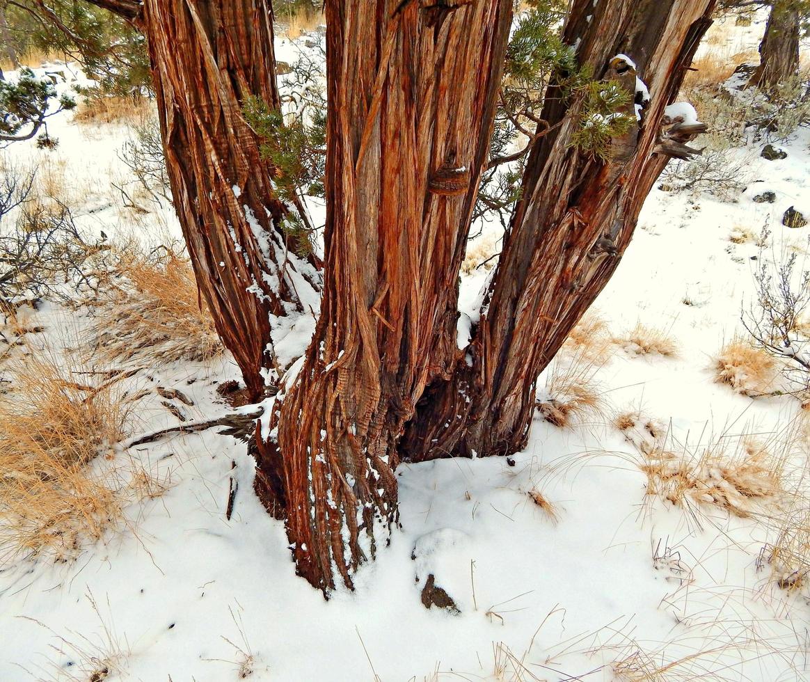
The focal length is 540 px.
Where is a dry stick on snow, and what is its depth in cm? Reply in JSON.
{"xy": [193, 426], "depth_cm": 126.5}
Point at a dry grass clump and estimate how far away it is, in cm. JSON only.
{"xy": [706, 469], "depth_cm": 135.4}
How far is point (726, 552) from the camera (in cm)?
117.4
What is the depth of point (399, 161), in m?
0.822
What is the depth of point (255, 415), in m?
1.196
